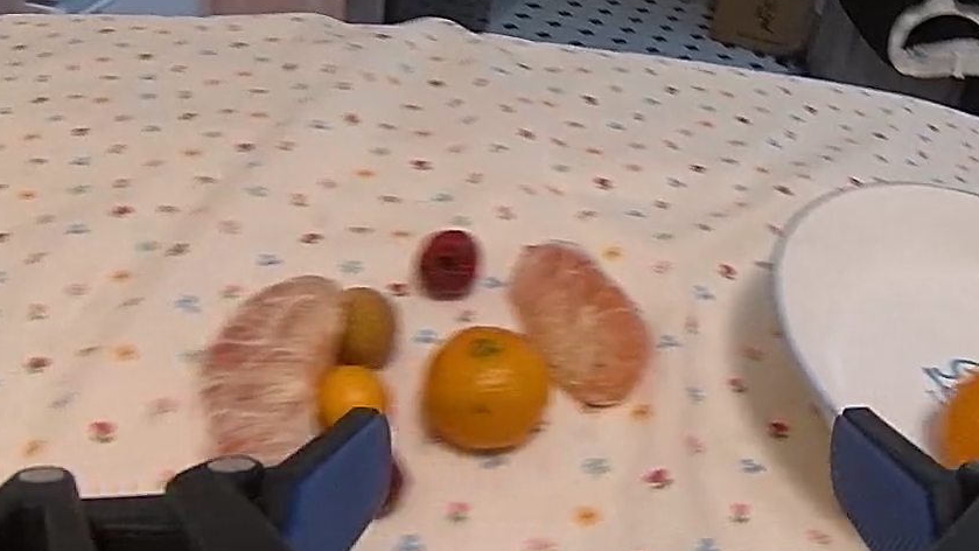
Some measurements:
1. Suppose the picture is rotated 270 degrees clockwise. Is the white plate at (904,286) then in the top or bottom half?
Top.
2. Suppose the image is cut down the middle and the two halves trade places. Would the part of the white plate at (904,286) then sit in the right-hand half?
No.
